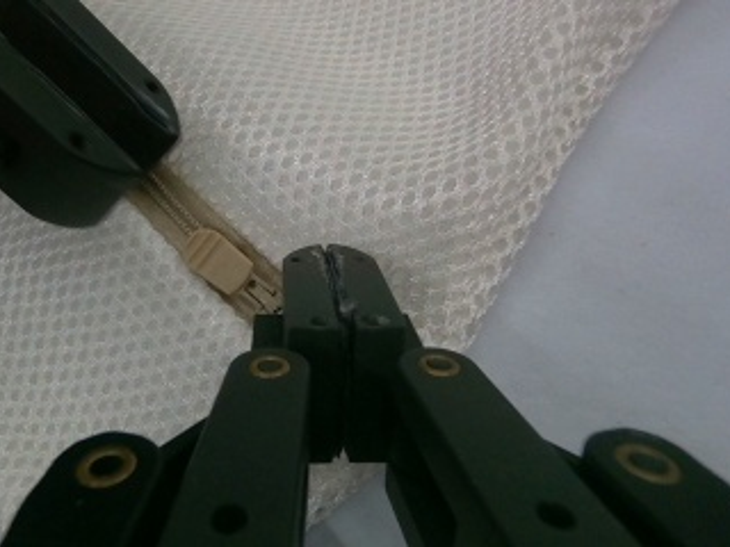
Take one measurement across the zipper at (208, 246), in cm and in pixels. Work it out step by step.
Physical size ~ 1.3 cm
Endpoints: (190, 267), (229, 225)
Apparent size = sqrt((229 - 190)**2 + (267 - 225)**2) = 57 px
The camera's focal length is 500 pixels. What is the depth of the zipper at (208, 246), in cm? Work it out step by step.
Distance = focal length * physical size / apparent size = 500 * 1.3 / 57 = 11.4 cm
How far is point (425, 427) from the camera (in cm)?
5.9
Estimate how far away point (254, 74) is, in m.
0.13
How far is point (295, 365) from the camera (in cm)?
6.7
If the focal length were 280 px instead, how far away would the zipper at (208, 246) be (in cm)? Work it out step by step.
Distance = focal length * physical size / apparent size = 280 * 1.3 / 57 = 6.4 cm
